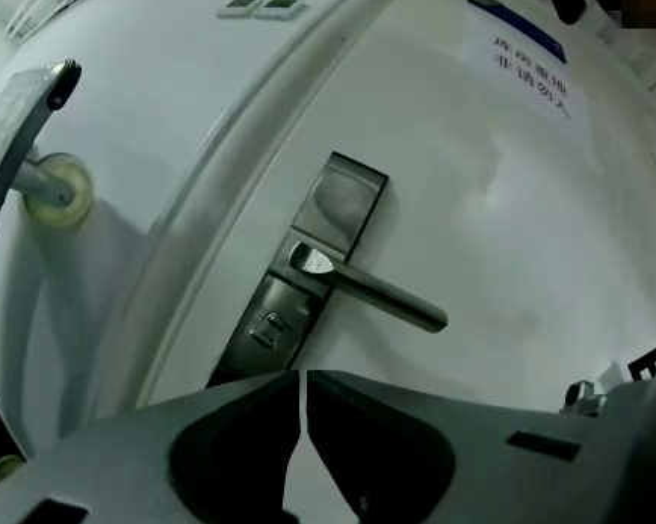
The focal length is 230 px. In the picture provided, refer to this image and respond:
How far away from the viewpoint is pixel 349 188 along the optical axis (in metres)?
0.235

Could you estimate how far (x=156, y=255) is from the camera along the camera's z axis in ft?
0.777

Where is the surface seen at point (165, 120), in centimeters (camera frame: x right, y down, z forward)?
(-26.2, -23.9, 28.4)

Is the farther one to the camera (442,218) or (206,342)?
(442,218)

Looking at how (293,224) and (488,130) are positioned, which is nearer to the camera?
(293,224)

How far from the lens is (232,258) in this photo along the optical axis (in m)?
0.229

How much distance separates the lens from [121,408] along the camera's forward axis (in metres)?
0.206

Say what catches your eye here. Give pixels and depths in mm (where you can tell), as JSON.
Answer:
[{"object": "lock plate", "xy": [304, 272]}, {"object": "small stub", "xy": [271, 323], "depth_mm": 213}]

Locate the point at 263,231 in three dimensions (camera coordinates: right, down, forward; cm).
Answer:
(-6.7, -3.2, 23.3)

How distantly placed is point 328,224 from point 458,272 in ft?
0.492

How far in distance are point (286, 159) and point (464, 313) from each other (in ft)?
0.856

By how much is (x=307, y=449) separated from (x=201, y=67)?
0.607 meters

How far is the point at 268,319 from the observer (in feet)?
0.699

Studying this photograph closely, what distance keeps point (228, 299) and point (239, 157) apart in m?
0.173

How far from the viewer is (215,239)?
0.239 metres

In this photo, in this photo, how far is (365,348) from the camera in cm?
22.5

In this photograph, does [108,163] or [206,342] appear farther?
[108,163]

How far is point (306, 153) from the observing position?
0.807 feet
